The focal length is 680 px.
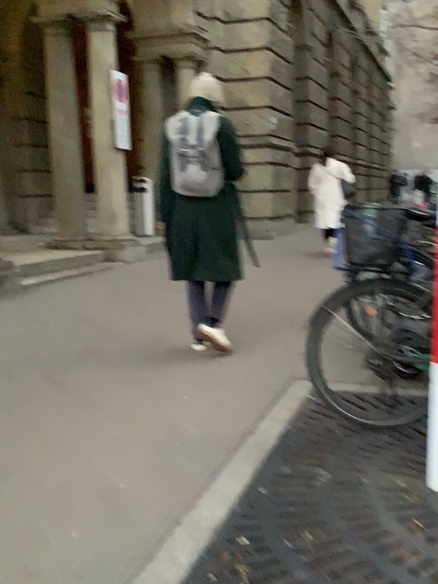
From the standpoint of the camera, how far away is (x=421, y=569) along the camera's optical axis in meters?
2.03

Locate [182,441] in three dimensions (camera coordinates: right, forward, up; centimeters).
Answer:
(-16, 304, -67)

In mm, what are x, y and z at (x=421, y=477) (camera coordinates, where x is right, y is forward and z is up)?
(802, 2627, -732)

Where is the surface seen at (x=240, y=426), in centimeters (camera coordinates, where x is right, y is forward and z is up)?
(10, 322, -64)

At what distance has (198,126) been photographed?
421 centimetres

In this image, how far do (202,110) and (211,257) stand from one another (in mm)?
924

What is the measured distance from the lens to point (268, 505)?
244cm

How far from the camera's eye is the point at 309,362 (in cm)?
315

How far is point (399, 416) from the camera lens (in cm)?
332

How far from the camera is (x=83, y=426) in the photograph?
3258 millimetres

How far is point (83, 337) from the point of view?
193 inches

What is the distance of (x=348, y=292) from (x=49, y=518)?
1.65 m

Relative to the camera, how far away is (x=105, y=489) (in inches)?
102

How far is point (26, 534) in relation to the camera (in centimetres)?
227
